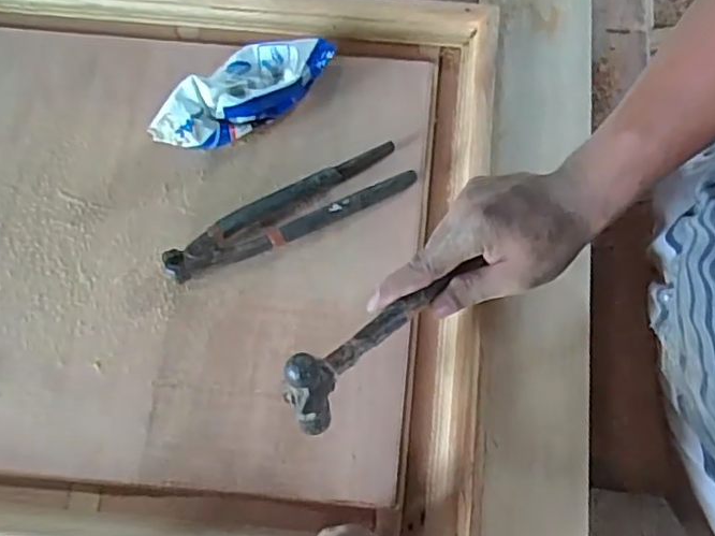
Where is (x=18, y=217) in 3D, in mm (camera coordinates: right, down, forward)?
(-290, -43, 602)

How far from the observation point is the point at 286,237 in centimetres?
56.9

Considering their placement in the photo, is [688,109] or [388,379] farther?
[388,379]

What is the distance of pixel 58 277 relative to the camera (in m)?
0.579

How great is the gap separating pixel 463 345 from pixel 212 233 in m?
0.226

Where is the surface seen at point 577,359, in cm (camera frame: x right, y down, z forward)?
(17.9, 7.4, 53.6)

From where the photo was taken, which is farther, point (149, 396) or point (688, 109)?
point (149, 396)

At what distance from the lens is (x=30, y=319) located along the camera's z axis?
22.33 inches

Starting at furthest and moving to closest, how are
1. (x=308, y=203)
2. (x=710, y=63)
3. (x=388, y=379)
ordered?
(x=308, y=203)
(x=388, y=379)
(x=710, y=63)

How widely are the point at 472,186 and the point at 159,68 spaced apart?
341 millimetres

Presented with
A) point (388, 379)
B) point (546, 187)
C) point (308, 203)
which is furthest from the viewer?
point (308, 203)

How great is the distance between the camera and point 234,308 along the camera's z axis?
1.850ft

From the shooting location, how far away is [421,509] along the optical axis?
50.2 cm

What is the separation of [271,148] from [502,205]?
246 millimetres

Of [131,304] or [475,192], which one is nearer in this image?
[475,192]

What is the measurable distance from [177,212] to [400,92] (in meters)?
0.230

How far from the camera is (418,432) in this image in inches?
20.58

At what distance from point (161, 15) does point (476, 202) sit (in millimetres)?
397

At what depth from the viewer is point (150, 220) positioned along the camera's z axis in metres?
0.598

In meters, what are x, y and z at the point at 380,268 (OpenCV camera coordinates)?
(0.020, 0.000, 0.578)

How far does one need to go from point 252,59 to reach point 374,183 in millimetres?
154

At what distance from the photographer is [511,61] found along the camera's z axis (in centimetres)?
62.9

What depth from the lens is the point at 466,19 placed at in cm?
64.0
